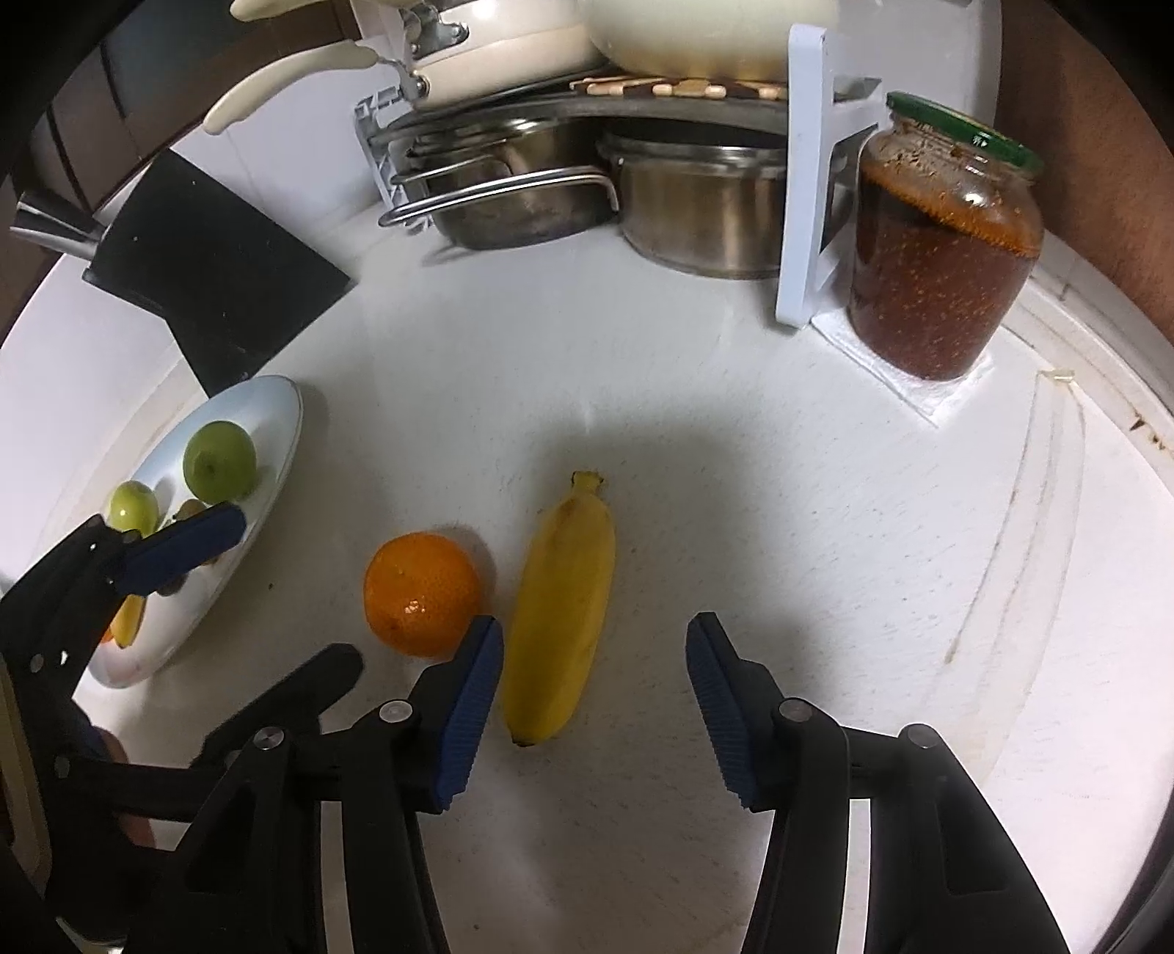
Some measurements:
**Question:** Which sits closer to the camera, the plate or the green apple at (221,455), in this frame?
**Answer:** the green apple

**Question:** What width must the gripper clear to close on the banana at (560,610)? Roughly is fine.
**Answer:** approx. 0.03 m

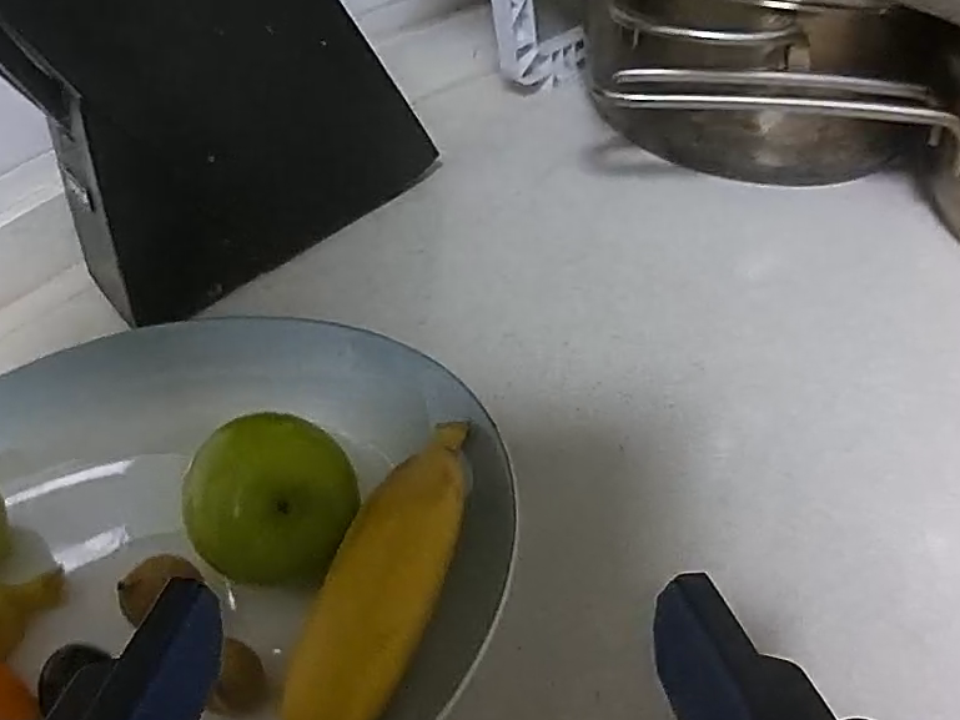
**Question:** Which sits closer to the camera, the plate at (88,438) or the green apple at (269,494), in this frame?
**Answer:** the green apple

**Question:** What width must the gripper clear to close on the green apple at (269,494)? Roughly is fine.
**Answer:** approx. 0.05 m

